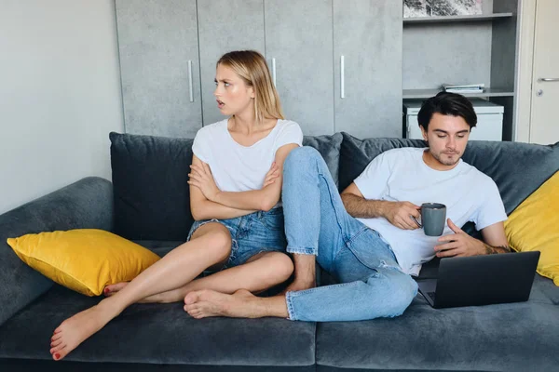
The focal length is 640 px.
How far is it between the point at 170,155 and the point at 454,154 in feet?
3.68

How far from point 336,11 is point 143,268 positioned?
7.87 feet

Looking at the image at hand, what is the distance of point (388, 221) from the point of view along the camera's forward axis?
89.6 inches

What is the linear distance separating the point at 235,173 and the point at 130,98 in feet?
6.73

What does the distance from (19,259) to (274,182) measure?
0.87m

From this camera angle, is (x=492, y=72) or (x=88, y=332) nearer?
(x=88, y=332)

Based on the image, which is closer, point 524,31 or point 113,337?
point 113,337

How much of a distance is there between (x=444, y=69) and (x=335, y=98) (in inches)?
42.1

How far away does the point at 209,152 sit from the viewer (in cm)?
239

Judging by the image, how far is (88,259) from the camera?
2037 millimetres

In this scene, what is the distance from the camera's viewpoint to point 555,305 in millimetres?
1969

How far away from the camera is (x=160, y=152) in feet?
8.55

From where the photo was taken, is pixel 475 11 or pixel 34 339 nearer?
pixel 34 339

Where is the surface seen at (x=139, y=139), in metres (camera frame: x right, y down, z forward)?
(-0.58, -0.19, 2.63)

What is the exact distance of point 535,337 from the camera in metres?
1.77

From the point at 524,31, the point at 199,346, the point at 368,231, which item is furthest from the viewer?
the point at 524,31

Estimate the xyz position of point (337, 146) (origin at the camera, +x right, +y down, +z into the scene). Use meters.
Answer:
(0.23, -0.16, 2.53)

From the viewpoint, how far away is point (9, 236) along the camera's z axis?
2041mm

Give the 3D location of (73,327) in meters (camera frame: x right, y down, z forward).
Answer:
(-0.58, 0.40, 1.79)

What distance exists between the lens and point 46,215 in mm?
2266

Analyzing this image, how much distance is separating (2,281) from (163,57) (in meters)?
2.46

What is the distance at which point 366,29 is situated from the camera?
3.99 m

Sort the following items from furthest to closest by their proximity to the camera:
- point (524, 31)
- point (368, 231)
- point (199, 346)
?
point (524, 31) → point (368, 231) → point (199, 346)
